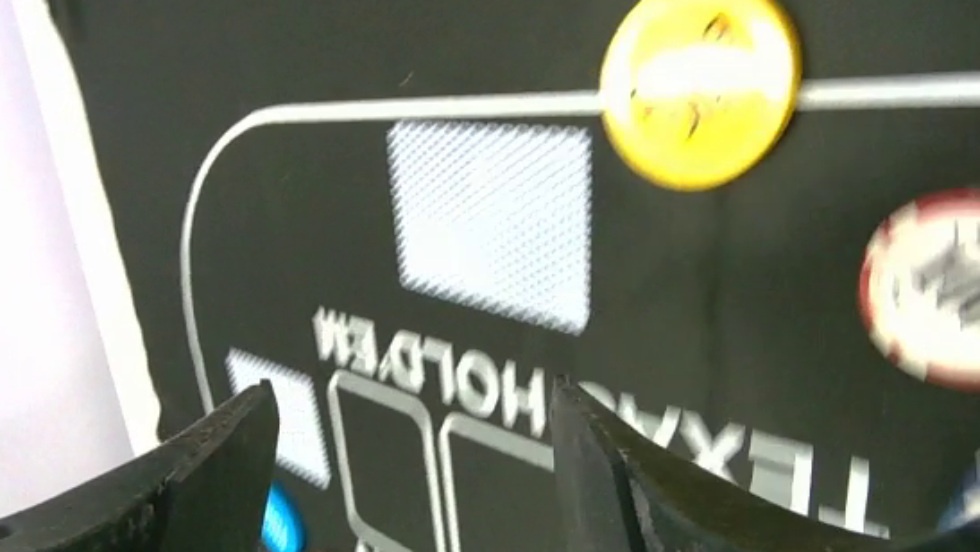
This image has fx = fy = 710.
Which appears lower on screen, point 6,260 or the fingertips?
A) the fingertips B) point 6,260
A)

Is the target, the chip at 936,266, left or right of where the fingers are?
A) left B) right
B)

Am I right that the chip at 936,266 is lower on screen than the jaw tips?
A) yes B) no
B)

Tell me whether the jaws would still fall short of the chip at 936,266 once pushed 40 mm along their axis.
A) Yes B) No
B)

